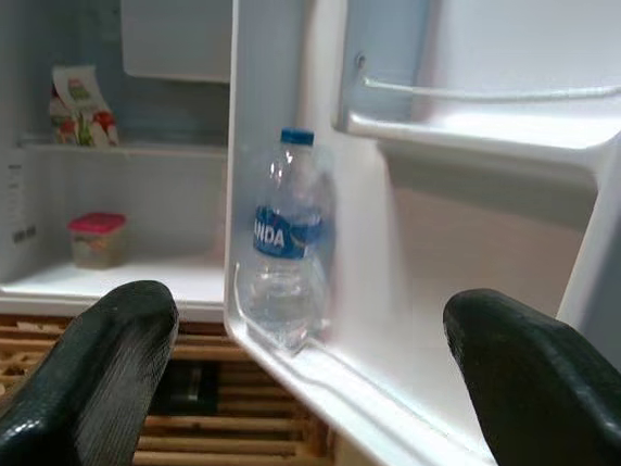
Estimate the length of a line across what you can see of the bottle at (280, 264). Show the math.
True size: about 17.8 cm
Endpoints: (280, 146), (280, 345)
Size in the image = 345 - 146 = 199 px
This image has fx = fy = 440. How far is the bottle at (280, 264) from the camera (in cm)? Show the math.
Distance from the camera = focal length * true size / size in the image = 440 * 17.8 / 199 = 39.4 cm
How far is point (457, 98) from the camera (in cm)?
27.8
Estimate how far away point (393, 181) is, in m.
0.33
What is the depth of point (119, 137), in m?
0.66
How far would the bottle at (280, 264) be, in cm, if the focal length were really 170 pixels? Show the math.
Distance from the camera = focal length * true size / size in the image = 170 * 17.8 / 199 = 15.2 cm
